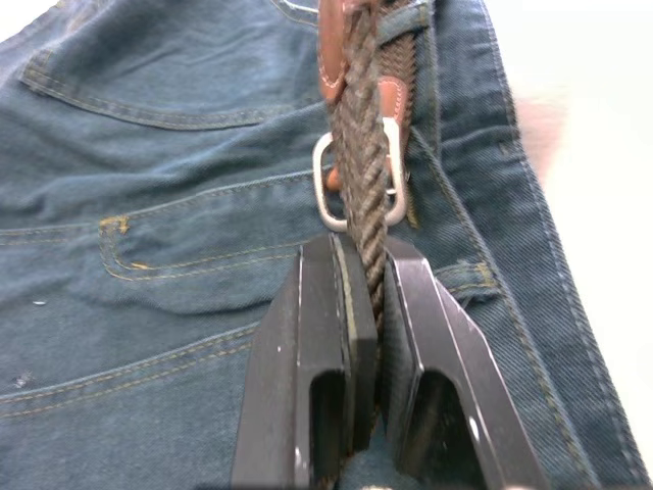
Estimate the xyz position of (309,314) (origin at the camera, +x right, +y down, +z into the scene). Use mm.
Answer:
(-3, 11, 64)

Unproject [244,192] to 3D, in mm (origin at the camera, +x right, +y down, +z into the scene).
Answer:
(-37, -23, 182)

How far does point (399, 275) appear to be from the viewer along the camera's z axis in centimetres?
7.0

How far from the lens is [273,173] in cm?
18.3

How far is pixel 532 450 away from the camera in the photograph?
2.06 inches

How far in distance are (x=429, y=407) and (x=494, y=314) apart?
76 mm

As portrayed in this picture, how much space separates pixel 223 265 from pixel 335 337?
119 mm

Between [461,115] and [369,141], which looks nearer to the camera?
[369,141]

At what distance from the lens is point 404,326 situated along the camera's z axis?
0.063 m

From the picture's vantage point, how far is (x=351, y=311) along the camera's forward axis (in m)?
0.065

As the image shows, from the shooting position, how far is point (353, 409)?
2.57 inches

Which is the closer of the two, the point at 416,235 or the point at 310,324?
the point at 310,324

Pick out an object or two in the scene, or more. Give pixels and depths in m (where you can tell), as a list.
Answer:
- braided belt (359, 153): 0.078 m
- silver buckle (324, 195)

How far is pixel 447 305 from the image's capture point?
2.61 inches

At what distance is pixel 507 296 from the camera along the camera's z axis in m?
0.128

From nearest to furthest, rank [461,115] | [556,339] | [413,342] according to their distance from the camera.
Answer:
[413,342] → [556,339] → [461,115]

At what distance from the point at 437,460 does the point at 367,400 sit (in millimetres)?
14

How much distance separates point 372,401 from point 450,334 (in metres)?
0.017
